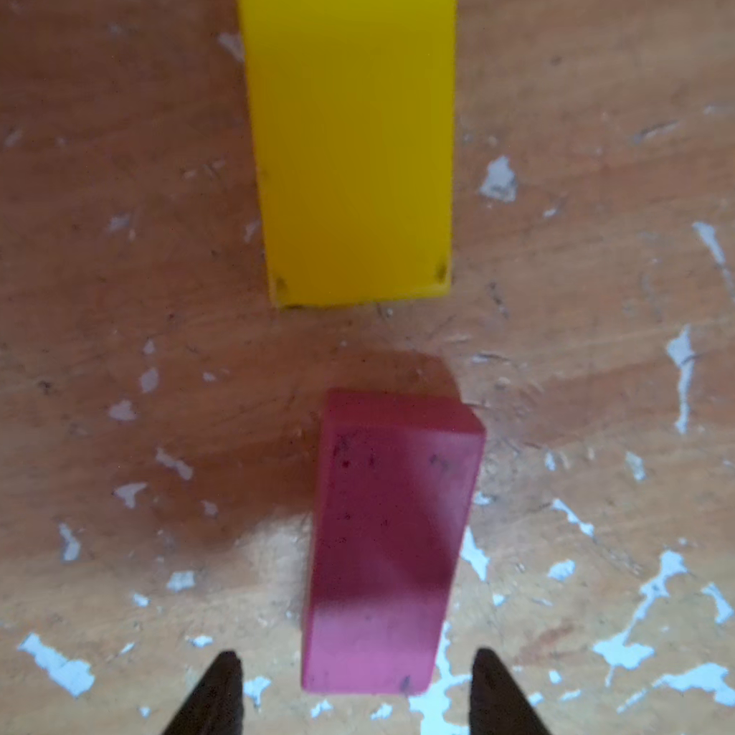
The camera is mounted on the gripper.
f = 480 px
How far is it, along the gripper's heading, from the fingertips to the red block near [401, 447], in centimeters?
The gripper's remaining advance to be level with the red block near [401, 447] is 0.7 centimeters.

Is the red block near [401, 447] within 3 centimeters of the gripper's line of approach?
Nope

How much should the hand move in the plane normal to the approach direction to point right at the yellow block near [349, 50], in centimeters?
To center the yellow block near [349, 50] on the tool axis, the gripper moves 0.1 centimeters to the left and 9.8 centimeters up.

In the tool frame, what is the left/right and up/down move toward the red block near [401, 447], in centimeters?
Aligning the claw with the red block near [401, 447] in the gripper's frame takes 0.8 centimeters to the right and 4.5 centimeters up.

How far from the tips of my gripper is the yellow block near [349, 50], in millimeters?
Right now, the yellow block near [349, 50] is 99 millimeters from the gripper tips.

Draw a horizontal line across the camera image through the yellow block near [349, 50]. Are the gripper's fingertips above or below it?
The gripper's fingertips appear below the yellow block near [349, 50] in the camera image.

